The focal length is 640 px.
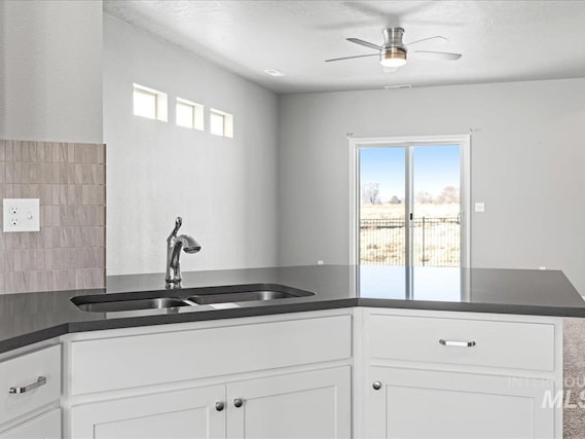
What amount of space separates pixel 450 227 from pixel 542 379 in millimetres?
6609

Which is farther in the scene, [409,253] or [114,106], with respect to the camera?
[409,253]

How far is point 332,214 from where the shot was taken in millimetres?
8764

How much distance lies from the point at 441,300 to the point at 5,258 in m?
1.41

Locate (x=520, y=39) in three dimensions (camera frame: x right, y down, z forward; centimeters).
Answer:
(213, -168, 590)

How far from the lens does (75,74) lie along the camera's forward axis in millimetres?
2244

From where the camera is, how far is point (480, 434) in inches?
73.9

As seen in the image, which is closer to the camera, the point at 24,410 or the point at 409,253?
the point at 24,410

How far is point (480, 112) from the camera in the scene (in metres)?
8.07

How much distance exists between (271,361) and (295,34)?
14.3 feet

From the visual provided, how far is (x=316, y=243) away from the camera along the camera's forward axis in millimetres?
8839

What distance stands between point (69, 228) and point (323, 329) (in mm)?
957

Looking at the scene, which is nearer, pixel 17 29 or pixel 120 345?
pixel 120 345

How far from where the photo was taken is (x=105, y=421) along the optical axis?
166 centimetres

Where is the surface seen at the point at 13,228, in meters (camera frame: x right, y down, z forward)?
(-0.92, 0.03, 2.11)

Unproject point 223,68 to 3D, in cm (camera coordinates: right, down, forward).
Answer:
(-77, -169, 712)

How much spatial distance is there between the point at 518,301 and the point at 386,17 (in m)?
3.82

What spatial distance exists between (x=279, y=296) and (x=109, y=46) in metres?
3.61

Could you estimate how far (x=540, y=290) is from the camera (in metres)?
2.12

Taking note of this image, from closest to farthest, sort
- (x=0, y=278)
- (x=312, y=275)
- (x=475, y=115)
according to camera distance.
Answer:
(x=0, y=278) < (x=312, y=275) < (x=475, y=115)

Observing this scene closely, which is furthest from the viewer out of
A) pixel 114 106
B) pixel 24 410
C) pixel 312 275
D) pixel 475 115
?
pixel 475 115

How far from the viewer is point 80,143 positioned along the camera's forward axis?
2.25 meters

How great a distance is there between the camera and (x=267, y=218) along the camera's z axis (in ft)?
28.1
